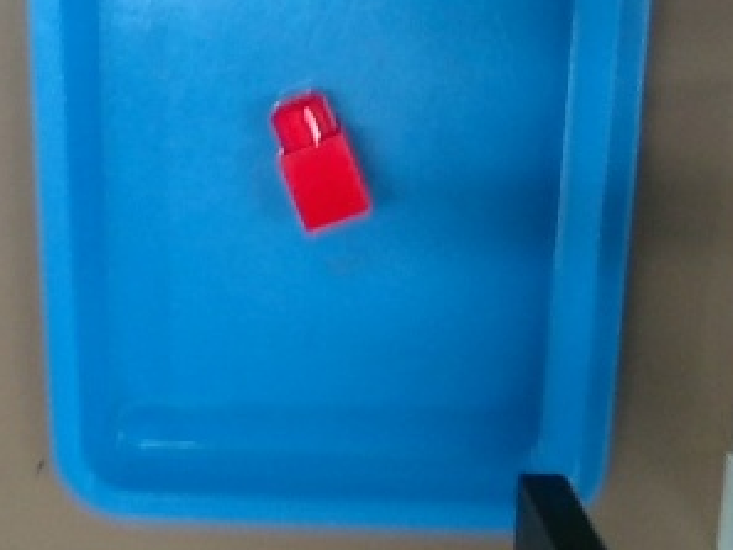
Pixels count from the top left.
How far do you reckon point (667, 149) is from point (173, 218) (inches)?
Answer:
Around 9.2 inches
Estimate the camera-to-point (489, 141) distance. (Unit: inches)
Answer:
Around 17.5 inches
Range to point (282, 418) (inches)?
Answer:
Around 19.3 inches
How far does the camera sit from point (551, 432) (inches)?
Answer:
Around 19.2 inches
